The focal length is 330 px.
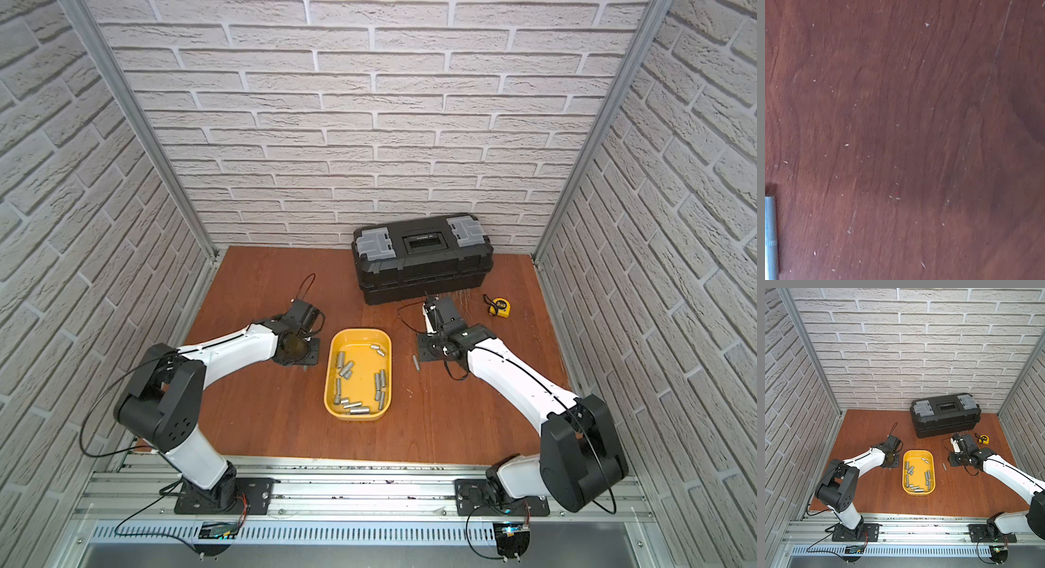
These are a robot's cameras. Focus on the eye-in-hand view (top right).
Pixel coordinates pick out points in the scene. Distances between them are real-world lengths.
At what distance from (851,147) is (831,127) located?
0.016m

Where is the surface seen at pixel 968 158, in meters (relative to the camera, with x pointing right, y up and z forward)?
(0.032, -0.010, 0.214)

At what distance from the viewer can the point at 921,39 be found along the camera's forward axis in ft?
0.704

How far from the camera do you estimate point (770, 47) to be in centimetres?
19.4

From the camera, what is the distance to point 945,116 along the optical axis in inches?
8.40

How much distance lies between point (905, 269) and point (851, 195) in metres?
0.048

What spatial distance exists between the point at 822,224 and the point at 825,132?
5.1 cm

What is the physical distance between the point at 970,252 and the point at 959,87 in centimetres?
8.6

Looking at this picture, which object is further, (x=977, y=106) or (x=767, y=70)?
(x=977, y=106)

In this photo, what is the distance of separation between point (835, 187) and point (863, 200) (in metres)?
0.018

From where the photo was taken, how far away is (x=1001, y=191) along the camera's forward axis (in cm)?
21.6

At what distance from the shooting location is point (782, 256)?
0.605 feet

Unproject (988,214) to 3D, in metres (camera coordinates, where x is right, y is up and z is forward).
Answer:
(0.041, -0.038, 0.213)

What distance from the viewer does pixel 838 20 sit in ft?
0.673

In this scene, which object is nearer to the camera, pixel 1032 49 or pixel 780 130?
pixel 780 130

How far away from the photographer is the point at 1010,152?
219 millimetres

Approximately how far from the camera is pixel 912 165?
0.207 m

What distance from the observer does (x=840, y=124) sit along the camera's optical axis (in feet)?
0.655

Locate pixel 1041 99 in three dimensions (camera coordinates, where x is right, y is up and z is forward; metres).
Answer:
(0.068, 0.021, 0.225)

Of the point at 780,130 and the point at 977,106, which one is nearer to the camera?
the point at 780,130

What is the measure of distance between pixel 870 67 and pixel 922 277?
0.116 m
